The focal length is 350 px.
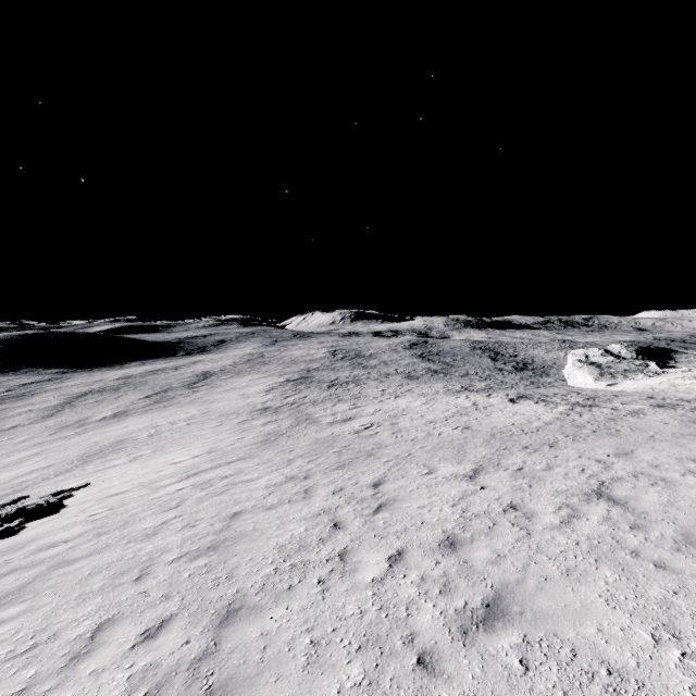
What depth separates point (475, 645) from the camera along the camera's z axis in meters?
4.38

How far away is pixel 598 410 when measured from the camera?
19.4m

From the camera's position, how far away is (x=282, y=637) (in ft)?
16.1

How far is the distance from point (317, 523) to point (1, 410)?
6716 centimetres

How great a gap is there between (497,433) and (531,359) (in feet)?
202

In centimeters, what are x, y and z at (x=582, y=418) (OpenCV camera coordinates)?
(1180, 353, 1752)

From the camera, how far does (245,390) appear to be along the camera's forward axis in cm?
4947

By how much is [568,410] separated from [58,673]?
75.1 ft

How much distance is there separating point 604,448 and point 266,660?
1220 centimetres

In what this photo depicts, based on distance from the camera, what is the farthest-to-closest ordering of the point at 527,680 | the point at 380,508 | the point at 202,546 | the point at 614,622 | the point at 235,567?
the point at 380,508 → the point at 202,546 → the point at 235,567 → the point at 614,622 → the point at 527,680

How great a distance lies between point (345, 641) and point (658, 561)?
507 cm

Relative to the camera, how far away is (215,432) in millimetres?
27016

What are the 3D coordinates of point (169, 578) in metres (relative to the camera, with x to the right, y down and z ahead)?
(-3.52, 4.53, 6.85)

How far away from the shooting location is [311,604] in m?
5.54

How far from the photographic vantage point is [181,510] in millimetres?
10570

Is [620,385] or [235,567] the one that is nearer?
[235,567]

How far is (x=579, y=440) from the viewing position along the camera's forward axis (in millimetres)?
13125

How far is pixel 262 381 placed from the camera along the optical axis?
56.2m

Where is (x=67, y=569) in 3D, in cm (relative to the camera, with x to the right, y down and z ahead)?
(-639, 505, 795)

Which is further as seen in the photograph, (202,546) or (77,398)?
(77,398)

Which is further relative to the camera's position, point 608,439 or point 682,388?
point 682,388

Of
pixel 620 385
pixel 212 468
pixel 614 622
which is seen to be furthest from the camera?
pixel 620 385

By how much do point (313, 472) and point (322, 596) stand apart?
703cm
